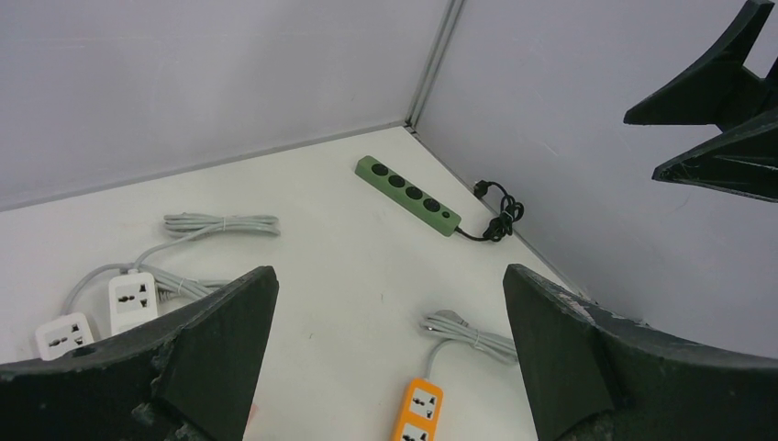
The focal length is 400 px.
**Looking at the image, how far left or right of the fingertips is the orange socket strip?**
Right 4cm

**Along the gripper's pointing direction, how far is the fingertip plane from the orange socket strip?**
Approx. 7cm

